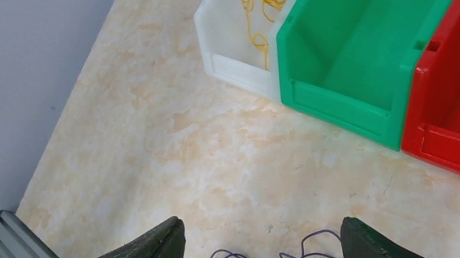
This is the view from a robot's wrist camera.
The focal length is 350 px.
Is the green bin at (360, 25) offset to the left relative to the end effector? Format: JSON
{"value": false}
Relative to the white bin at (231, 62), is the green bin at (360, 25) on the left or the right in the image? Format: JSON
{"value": "right"}
